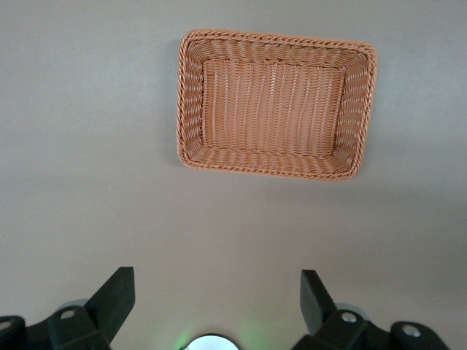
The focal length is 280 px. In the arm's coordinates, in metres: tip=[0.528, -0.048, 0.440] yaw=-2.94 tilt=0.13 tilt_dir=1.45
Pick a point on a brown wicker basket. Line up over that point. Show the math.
Brown wicker basket: at (277, 38)
Where the gripper would land: (238, 169)
Error right in the picture ~ 0.072 m
Error up in the picture ~ 0.227 m
Picture right, in the arm's axes = (cos(yaw), sin(yaw)) = (cos(-2.94), sin(-2.94)) = (-0.980, -0.200)
Picture up, in the arm's axes = (-sin(yaw), cos(yaw)) = (0.200, -0.980)
Move = error right * picture right + error up * picture up = 0.072 * (-0.980, -0.200) + 0.227 * (0.200, -0.980) = (-0.025, -0.237) m
New position = tip + move = (0.528, -0.048) + (-0.025, -0.237) = (0.503, -0.285) m
Length of the move = sqrt((-0.025)**2 + (-0.237)**2) = 0.238 m
Lined up already (within 0.02 m)? 0.238 >= 0.02, so no
